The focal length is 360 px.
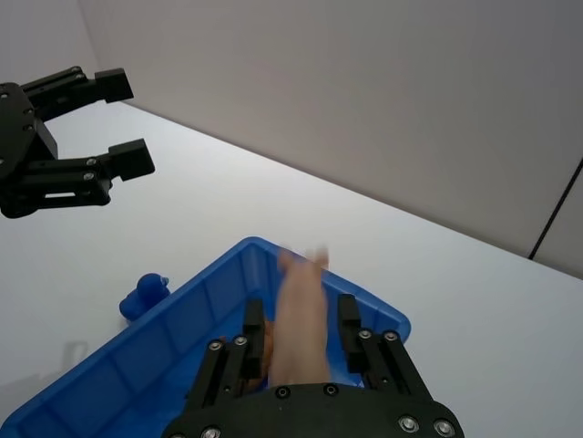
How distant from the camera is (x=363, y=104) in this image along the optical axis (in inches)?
18.61

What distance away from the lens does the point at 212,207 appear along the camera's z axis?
0.527 meters

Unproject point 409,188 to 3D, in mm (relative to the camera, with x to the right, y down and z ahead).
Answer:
(164, -42, 490)

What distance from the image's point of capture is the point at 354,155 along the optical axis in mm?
520

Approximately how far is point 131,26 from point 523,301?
31.45 inches

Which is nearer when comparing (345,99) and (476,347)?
(476,347)

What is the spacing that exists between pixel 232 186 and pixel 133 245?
0.172m

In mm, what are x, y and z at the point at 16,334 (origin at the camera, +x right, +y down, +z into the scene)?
(-288, 121, 375)

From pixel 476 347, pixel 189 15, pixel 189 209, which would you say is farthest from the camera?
pixel 189 15

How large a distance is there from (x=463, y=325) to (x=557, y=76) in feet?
0.826

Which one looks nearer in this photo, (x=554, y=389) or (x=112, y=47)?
(x=554, y=389)

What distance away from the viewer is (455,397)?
0.995 ft

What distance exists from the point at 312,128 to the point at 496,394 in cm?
40.1

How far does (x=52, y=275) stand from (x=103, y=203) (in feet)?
1.096

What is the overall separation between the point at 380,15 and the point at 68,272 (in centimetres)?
47.9

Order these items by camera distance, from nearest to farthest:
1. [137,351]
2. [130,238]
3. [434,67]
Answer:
[137,351] < [434,67] < [130,238]

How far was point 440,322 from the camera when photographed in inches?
14.22

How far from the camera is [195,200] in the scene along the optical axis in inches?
21.35

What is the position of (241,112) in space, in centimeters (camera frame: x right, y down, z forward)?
(-8.3, -18.5, 62.2)

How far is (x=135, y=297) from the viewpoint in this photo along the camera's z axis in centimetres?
36.2

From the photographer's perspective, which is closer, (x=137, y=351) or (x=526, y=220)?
(x=137, y=351)

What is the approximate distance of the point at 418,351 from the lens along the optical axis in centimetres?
33.8

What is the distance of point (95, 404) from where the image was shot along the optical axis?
27.1cm
